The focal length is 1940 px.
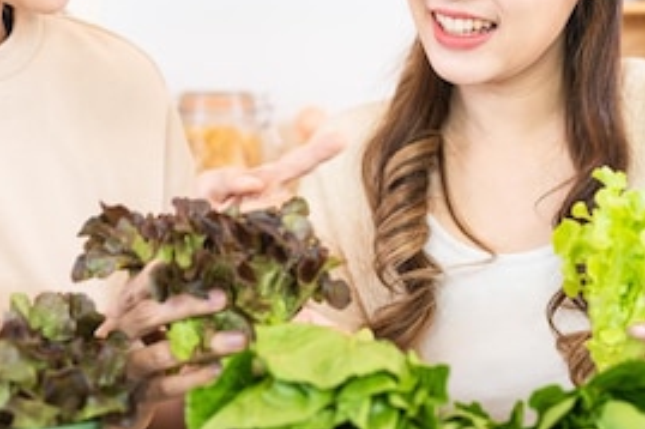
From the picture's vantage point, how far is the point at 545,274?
2129 millimetres

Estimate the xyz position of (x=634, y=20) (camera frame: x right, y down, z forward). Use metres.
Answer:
(0.64, -0.40, 3.97)

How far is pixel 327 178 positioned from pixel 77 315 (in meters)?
0.90

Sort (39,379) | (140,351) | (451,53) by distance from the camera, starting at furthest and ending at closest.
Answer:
(451,53)
(140,351)
(39,379)

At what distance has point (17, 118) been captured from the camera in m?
2.21

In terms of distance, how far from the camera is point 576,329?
2114 millimetres

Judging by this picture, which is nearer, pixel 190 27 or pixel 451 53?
pixel 451 53

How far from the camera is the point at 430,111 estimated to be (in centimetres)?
225

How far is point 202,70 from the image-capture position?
3.99 meters

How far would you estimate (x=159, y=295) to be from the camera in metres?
1.51

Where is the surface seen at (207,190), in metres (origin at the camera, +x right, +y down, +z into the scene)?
(-0.12, -0.02, 1.97)

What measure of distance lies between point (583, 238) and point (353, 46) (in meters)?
2.54

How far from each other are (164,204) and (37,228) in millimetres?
201

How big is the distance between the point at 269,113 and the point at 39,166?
1.73 meters

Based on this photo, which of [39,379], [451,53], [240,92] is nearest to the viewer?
[39,379]

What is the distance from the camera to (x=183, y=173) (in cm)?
238

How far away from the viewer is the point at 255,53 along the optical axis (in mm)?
4008

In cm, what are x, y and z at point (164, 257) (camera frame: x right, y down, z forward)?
(-12, 3, 149)

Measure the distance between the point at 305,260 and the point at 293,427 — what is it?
20 centimetres

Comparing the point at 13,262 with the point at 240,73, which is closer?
the point at 13,262

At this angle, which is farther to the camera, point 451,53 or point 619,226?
point 451,53

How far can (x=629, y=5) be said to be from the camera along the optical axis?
12.5 feet

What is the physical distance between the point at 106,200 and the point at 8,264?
0.56 ft
